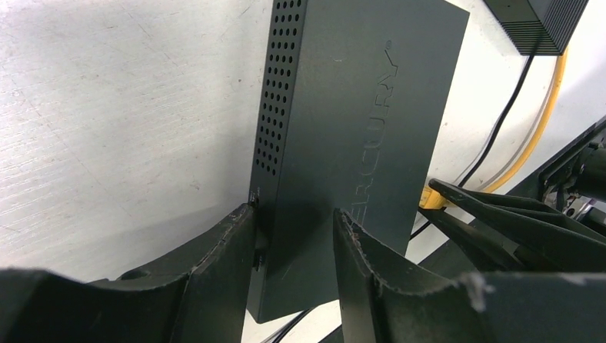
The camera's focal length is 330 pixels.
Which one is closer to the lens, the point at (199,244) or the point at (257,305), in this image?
the point at (199,244)
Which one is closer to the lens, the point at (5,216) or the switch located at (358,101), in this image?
the point at (5,216)
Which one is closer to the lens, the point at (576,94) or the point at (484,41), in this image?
the point at (484,41)
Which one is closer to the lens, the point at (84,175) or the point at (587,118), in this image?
the point at (84,175)
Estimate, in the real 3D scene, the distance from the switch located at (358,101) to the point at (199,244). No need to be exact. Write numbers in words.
three inches
